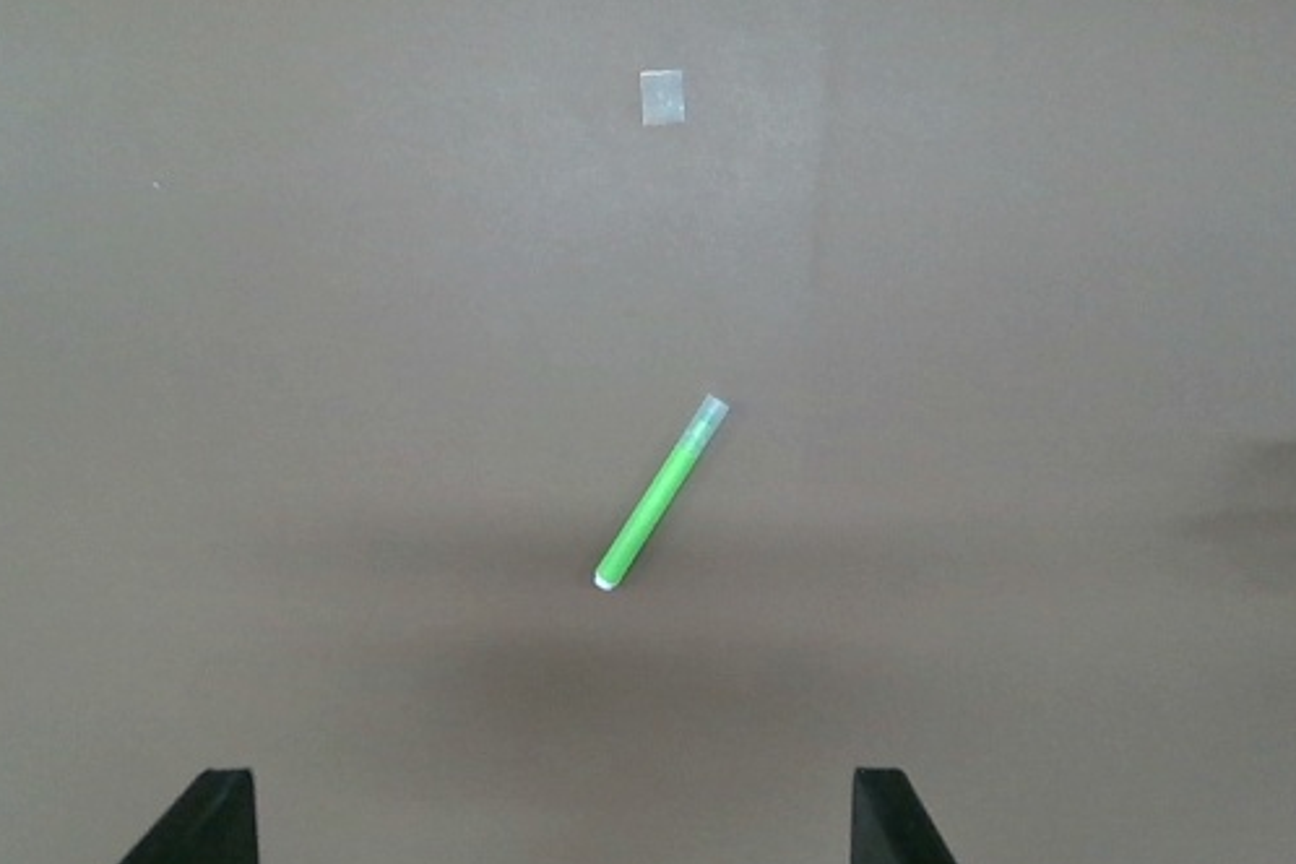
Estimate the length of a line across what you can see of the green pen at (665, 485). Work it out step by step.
Physical span ≈ 13.1 cm
Endpoints: (599, 587), (720, 402)
Span in pixels = √((720 − 599)² + (587 − 402)²) = 221 px
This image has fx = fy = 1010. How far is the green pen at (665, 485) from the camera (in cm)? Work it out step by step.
Depth = focal length × physical span / span in pixels = 1010 × 13.1 / 221 = 59.9 cm
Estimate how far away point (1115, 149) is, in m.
0.569
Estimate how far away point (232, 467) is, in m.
0.611
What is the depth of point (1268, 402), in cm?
58.2
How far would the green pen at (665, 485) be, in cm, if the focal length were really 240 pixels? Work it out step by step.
Depth = focal length × physical span / span in pixels = 240 × 13.1 / 221 = 14.2 cm
